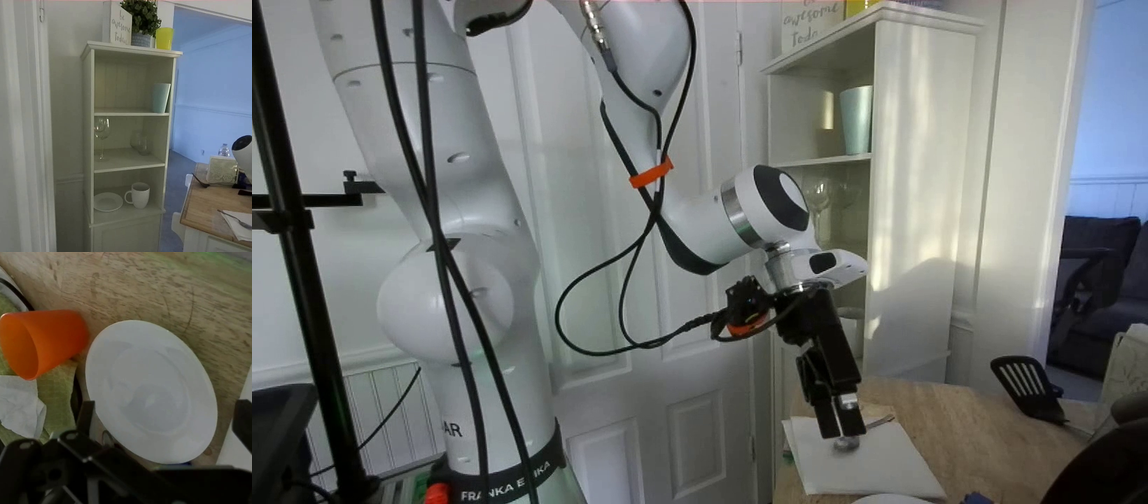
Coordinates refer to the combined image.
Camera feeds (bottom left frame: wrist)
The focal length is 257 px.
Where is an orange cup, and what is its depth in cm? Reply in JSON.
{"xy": [45, 341], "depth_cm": 26.5}
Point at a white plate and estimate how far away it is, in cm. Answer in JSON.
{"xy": [150, 392], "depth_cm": 28.7}
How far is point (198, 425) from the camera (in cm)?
25.8
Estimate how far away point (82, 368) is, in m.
0.357
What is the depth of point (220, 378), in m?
0.235
